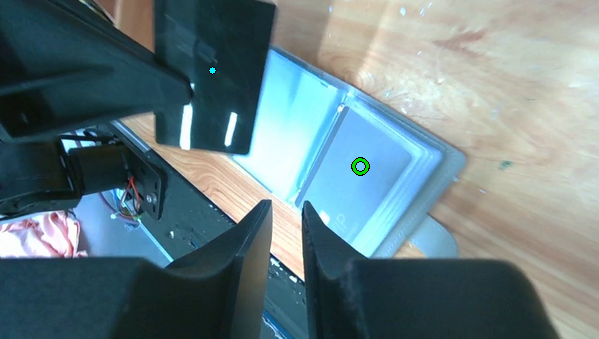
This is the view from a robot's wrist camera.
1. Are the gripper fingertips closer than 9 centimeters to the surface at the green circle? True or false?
true
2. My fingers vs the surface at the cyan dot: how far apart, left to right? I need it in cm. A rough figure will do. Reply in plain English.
Approximately 3 centimeters left.
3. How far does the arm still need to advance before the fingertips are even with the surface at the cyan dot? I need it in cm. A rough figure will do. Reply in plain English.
The surface at the cyan dot is 5 centimeters ahead.
